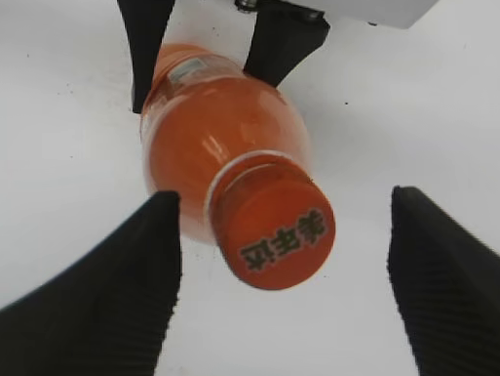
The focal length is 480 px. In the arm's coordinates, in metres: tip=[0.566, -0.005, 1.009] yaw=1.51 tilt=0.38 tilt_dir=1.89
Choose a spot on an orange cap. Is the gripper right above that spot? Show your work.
Orange cap: at (273, 218)
Going straight down, the gripper lands at: (288, 227)
Gap right in the picture ≈ -0.005 m
Gap up in the picture ≈ 0.005 m
Picture right, in the arm's axes = (cos(yaw), sin(yaw)) = (cos(1.51), sin(1.51)) = (0.061, 0.998)
Picture up, in the arm's axes = (-sin(yaw), cos(yaw)) = (-0.998, 0.061)
Move = gap right * picture right + gap up * picture up = -0.005 * (0.061, 0.998) + 0.005 * (-0.998, 0.061) = (-0.005, -0.005) m
Target = tip + move = (0.566, -0.005) + (-0.005, -0.005) = (0.561, -0.010) m
Distance to move = sqrt((-0.005)^2 + (-0.005)^2) = 0.007 m
Lined up (within 0.02 m)? 0.007 < 0.02, so yes
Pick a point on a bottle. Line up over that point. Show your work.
Bottle: at (225, 142)
Going straight down, the gripper lands at: (288, 227)
Gap right in the picture ≈ -0.006 m
Gap up in the picture ≈ 0.012 m
Picture right, in the arm's axes = (cos(yaw), sin(yaw)) = (cos(1.51), sin(1.51)) = (0.061, 0.998)
Picture up, in the arm's axes = (-sin(yaw), cos(yaw)) = (-0.998, 0.061)
Move = gap right * picture right + gap up * picture up = -0.006 * (0.061, 0.998) + 0.012 * (-0.998, 0.061) = (-0.012, -0.005) m
Target = tip + move = (0.566, -0.005) + (-0.012, -0.005) = (0.554, -0.010) m
Distance to move = sqrt((-0.012)^2 + (-0.005)^2) = 0.013 m
Lined up before moving (within 0.02 m)? 0.013 < 0.02, so yes
